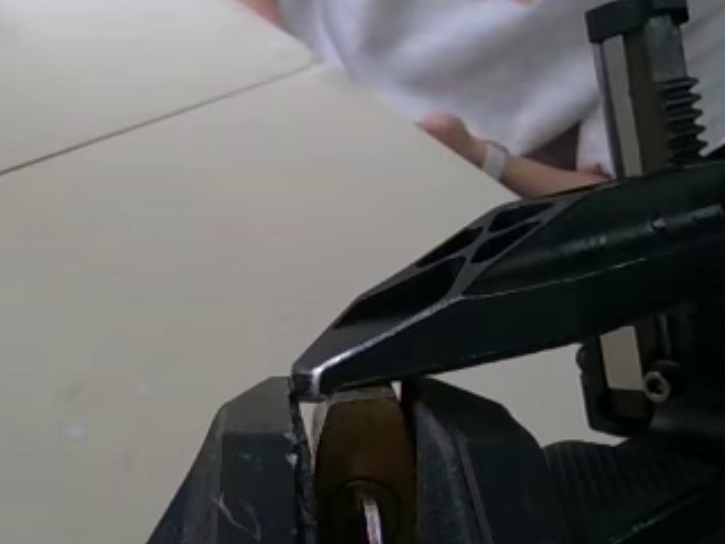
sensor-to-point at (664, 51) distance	15.2 centimeters
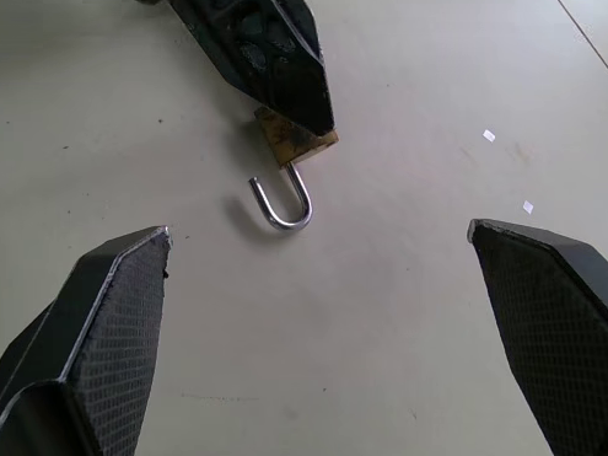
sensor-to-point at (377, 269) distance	18.0 centimeters
